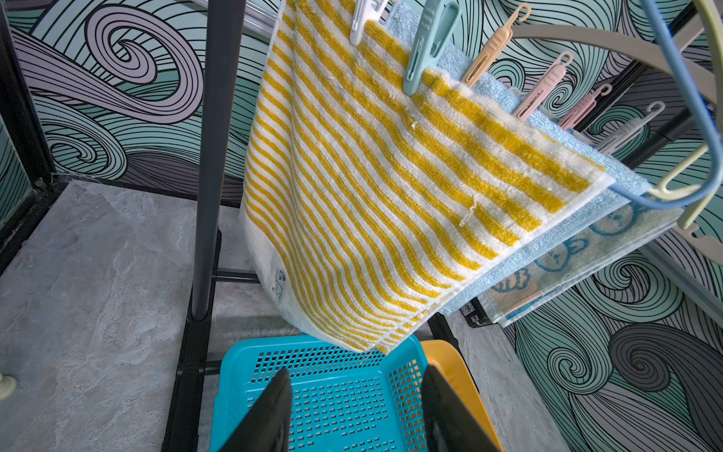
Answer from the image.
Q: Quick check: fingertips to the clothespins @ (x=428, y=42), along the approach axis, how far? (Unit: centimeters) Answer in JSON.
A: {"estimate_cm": 14.5}
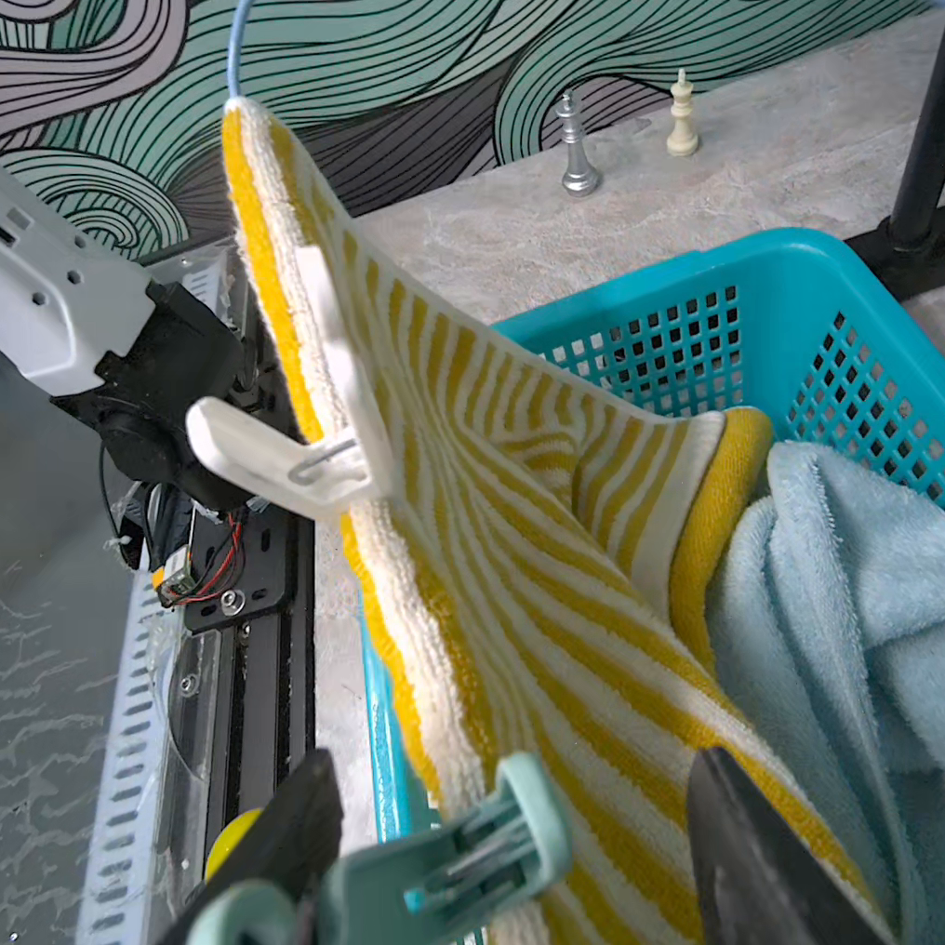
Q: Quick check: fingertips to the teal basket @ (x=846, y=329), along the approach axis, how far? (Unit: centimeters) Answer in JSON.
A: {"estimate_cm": 23.0}
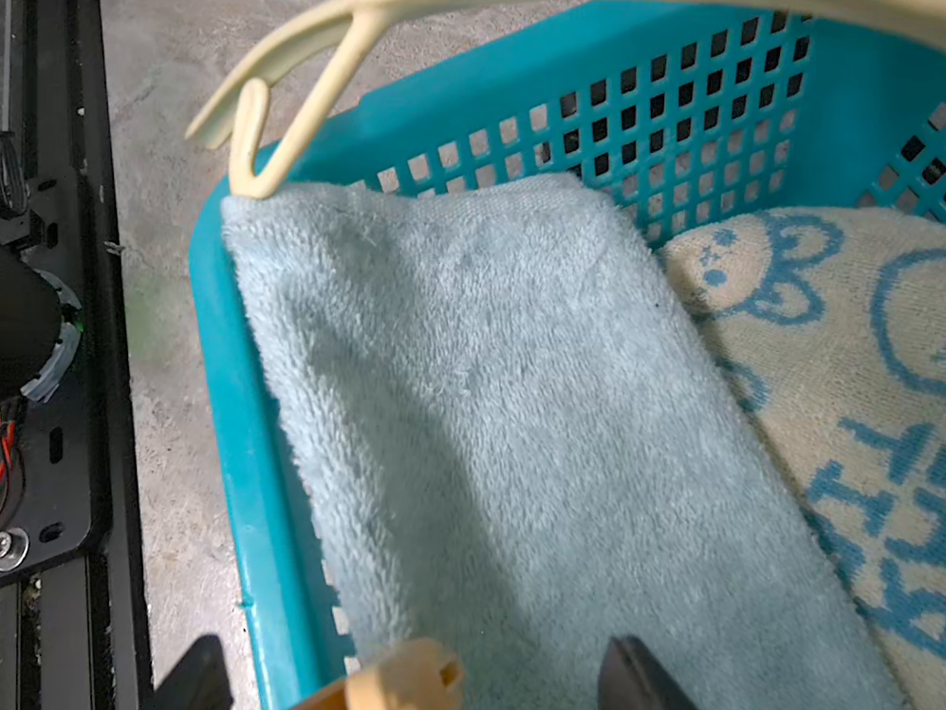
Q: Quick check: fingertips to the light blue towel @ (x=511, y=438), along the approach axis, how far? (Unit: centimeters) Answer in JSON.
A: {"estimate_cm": 7.7}
